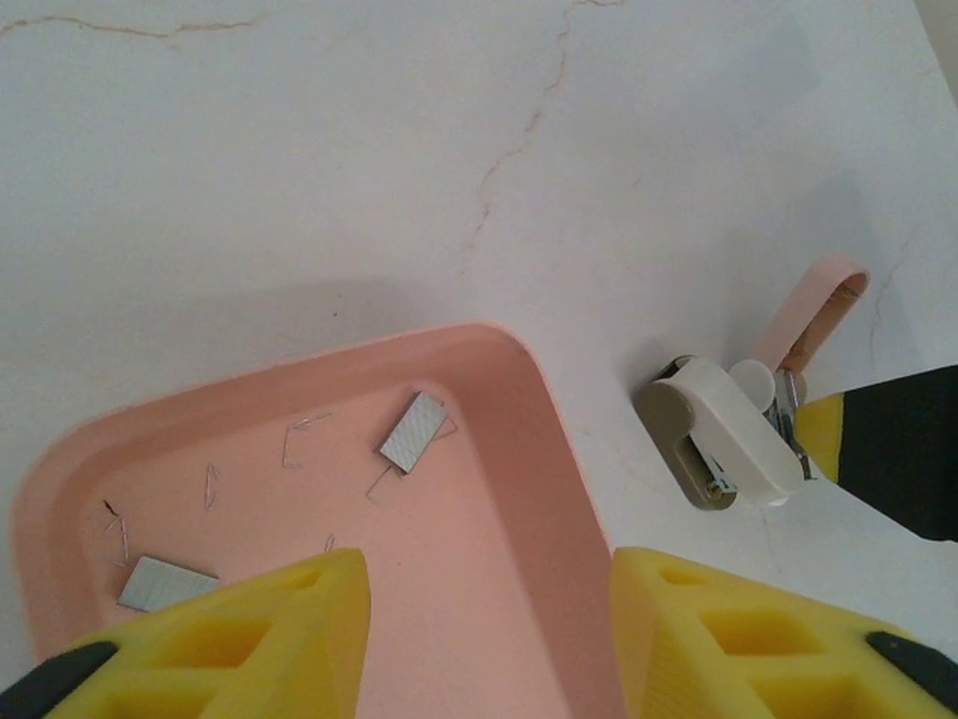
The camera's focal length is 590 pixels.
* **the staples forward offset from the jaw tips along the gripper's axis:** 9 centimetres
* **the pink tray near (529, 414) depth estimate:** 18 centimetres
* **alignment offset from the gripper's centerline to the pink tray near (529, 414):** Right by 1 centimetre / down by 2 centimetres
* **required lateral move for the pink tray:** Right
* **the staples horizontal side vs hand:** Left
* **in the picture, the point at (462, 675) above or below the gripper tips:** Below
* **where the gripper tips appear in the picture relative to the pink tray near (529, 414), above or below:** Below
